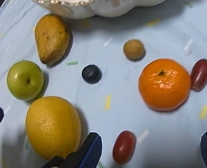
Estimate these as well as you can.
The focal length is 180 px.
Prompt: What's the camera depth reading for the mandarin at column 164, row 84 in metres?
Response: 0.138 meters

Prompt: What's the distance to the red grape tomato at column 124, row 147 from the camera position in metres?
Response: 0.149 meters

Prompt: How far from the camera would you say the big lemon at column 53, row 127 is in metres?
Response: 0.143 meters

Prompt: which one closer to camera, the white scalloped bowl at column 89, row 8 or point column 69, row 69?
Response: the white scalloped bowl at column 89, row 8

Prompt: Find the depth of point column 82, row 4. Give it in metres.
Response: 0.176 meters

